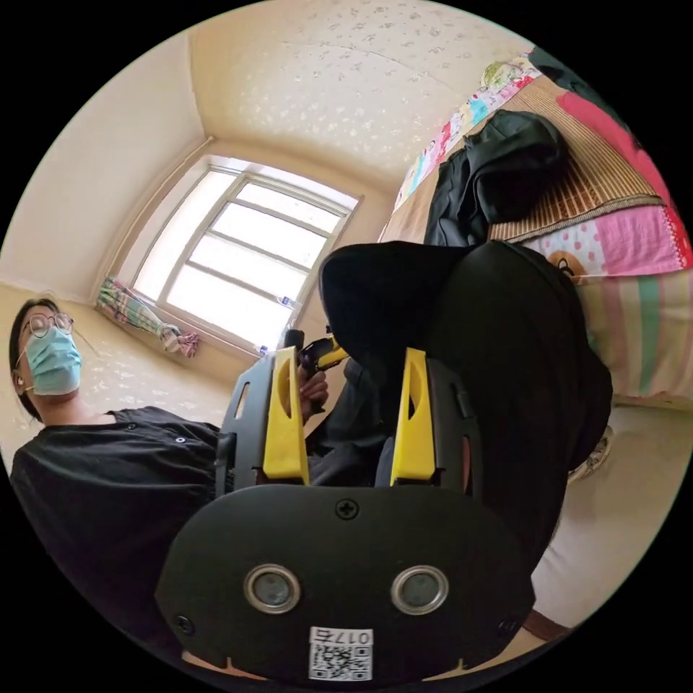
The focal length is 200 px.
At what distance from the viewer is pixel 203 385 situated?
1361 mm

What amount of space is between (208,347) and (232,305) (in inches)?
19.10

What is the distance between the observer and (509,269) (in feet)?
0.52

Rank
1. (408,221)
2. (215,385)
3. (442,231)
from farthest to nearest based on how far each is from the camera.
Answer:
1. (215,385)
2. (408,221)
3. (442,231)

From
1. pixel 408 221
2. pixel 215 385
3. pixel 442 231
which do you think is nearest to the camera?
pixel 442 231

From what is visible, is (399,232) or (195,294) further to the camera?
(195,294)

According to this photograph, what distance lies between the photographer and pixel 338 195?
1.81 m

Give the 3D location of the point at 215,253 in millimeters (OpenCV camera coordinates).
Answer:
(-1431, -1081, 1760)

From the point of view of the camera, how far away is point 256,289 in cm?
182.7

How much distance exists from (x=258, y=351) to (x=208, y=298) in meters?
0.83

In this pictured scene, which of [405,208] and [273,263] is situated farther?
[273,263]

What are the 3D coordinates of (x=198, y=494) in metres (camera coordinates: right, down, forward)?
(-0.189, 0.178, 0.177)

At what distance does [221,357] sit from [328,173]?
7.336 ft

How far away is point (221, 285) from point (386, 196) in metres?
2.02

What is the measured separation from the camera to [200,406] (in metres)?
1.04

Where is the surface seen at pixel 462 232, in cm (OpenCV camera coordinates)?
(25.2, -26.5, 35.6)

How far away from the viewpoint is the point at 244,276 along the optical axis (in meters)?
1.82

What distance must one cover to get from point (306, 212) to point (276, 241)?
501 mm

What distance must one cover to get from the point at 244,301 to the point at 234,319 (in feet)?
0.66

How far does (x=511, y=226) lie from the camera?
0.698 ft

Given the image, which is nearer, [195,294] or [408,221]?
[408,221]

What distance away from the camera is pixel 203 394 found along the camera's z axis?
1222mm

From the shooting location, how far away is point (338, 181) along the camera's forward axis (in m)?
1.75
